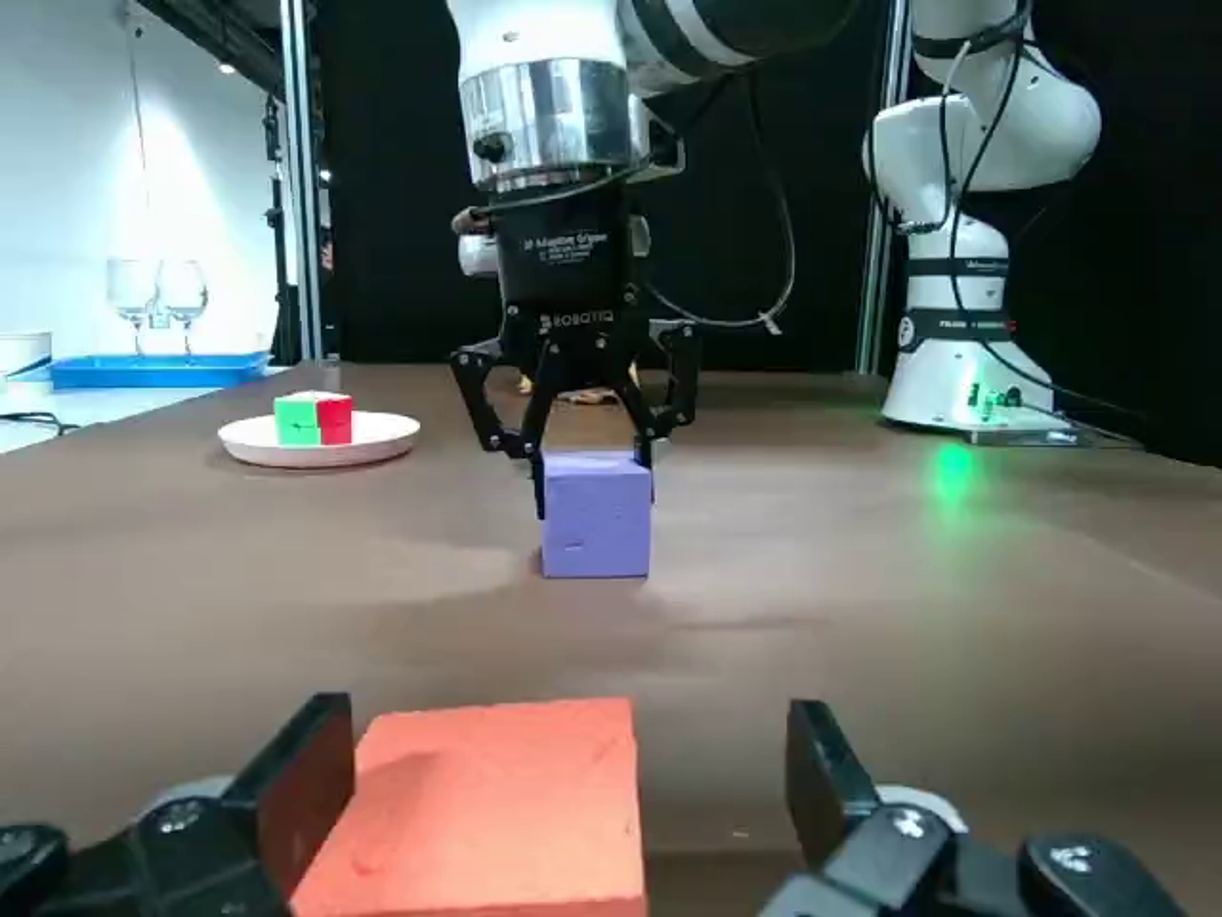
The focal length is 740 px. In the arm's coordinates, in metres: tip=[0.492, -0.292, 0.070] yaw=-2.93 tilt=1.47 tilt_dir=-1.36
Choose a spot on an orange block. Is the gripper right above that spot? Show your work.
Orange block: pixel (489, 814)
Going straight down, the gripper lands at: (575, 743)
Offset right in the image ~ -0.015 m
Offset up in the image ~ -0.022 m
Image right, in the arm's axes = (cos(yaw), sin(yaw)) = (cos(-2.93), sin(-2.93)) = (-0.978, -0.210)
Image up, in the arm's axes = (-sin(yaw), cos(yaw)) = (0.210, -0.978)
Move = offset right * image right + offset up * image up = -0.015 * (-0.978, -0.210) + (-0.022) * (0.210, -0.978) = (0.010, 0.025) m
Target = tip + move = (0.492, -0.292) + (0.010, 0.025) = (0.502, -0.267) m
Distance to move = sqrt(0.010**2 + 0.025**2) = 0.027 m
Lined up (within 0.02 m)? 0.027 >= 0.02, so no
